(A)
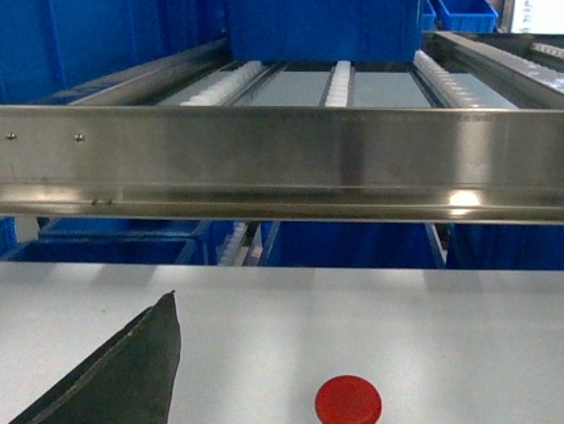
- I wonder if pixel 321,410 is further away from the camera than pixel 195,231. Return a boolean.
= false
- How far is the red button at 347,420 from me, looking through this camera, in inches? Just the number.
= 11.6
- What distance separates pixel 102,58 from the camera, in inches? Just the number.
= 28.0
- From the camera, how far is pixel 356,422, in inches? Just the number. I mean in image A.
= 11.5
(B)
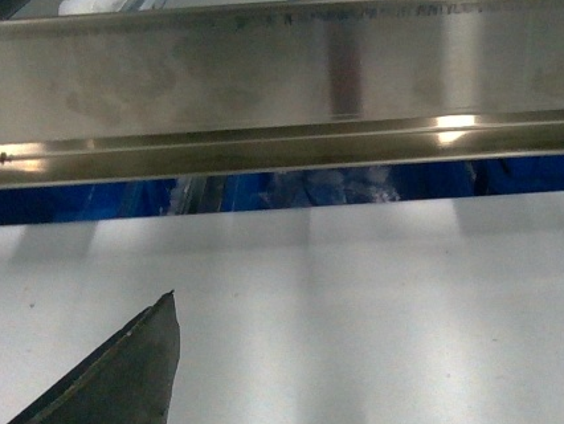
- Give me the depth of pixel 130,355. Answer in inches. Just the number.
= 3.4
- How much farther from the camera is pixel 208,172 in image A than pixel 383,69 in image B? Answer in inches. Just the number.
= 7.4
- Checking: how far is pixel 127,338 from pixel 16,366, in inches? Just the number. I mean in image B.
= 11.8
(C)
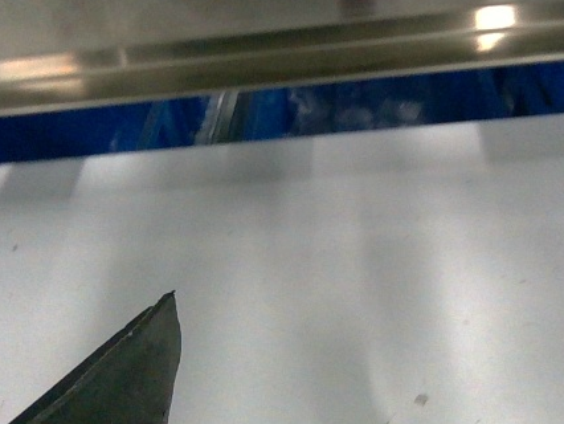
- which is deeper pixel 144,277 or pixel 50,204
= pixel 50,204
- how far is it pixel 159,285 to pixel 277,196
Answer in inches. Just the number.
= 3.4
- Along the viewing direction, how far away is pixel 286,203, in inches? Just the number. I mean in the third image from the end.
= 17.9
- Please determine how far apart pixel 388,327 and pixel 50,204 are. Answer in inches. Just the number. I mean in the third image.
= 9.4
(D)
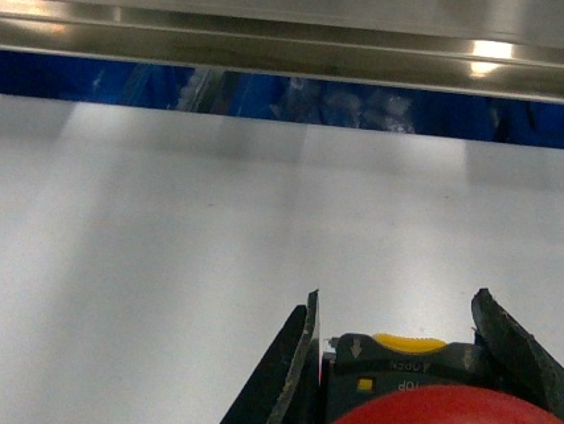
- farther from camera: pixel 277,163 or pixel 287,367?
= pixel 277,163
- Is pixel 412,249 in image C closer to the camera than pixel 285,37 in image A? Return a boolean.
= true
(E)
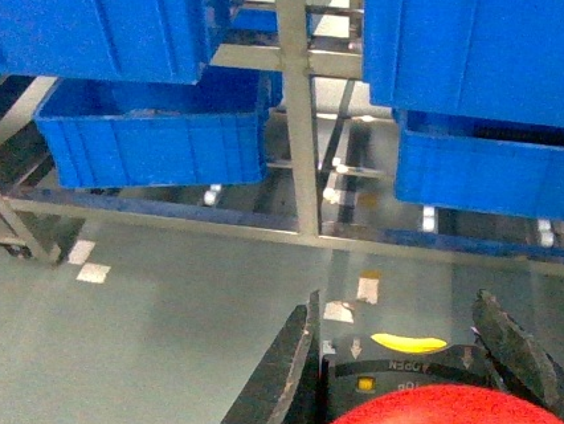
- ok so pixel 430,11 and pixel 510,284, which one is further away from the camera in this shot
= pixel 510,284
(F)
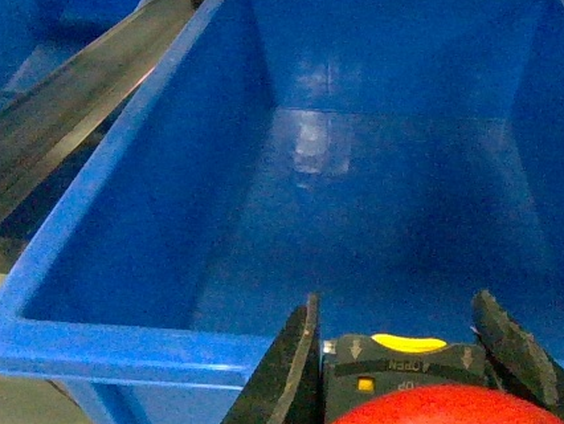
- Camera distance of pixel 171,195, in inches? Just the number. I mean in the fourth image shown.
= 13.3
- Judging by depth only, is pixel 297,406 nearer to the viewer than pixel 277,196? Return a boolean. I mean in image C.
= true
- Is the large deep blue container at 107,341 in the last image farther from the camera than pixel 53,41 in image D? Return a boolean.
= false
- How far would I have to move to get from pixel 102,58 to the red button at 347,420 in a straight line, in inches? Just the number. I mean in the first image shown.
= 23.0
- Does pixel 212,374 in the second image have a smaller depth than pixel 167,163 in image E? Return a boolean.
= true
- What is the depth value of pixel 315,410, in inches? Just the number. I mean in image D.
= 3.4
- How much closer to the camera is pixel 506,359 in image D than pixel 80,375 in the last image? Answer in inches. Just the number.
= 5.7
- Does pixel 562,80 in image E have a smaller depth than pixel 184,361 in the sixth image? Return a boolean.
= false
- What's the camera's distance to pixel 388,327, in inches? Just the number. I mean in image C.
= 10.6
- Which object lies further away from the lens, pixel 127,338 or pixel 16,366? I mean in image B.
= pixel 16,366
